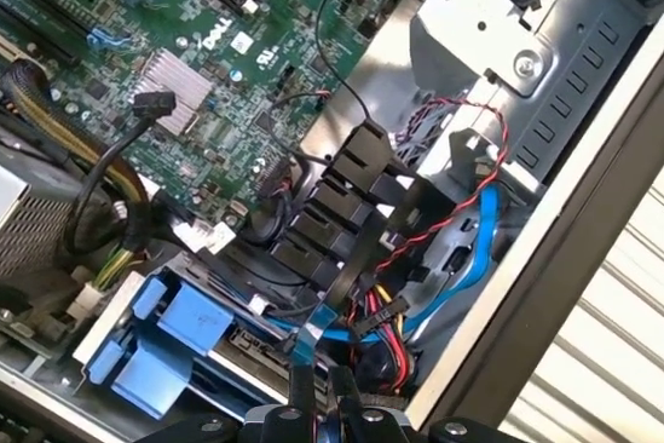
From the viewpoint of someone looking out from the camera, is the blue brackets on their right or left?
left
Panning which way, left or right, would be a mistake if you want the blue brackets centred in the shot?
right
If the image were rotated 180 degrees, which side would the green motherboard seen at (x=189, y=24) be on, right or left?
right
